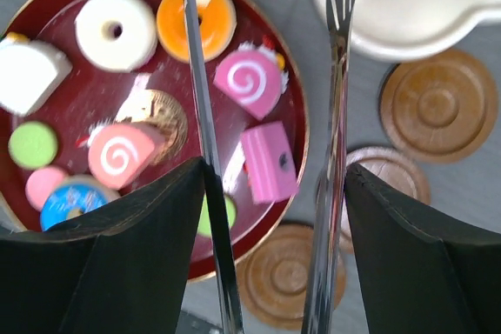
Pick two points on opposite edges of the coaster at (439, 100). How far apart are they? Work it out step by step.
Real size: about 10.8 cm
Edges: (383, 126), (495, 92)
Size in the image = sqrt((495 - 383)^2 + (126 - 92)^2) = 117 px
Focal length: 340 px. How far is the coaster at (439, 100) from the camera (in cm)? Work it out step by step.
Depth = focal length * real size / size in the image = 340 * 10.8 / 117 = 31.4 cm
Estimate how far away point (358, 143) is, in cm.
33.1
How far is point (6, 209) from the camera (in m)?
0.31
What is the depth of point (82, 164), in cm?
33.1
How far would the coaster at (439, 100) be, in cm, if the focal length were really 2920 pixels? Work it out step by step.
Depth = focal length * real size / size in the image = 2920 * 10.8 / 117 = 269.5 cm
